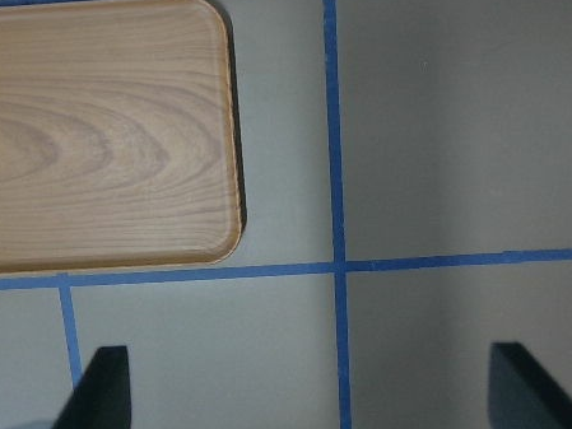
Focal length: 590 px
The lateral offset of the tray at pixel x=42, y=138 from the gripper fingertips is 19.2 centimetres to the left.
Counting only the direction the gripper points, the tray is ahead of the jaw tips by 33.3 centimetres.
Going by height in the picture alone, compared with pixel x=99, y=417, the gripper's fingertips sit higher.
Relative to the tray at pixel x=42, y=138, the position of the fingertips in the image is lower.
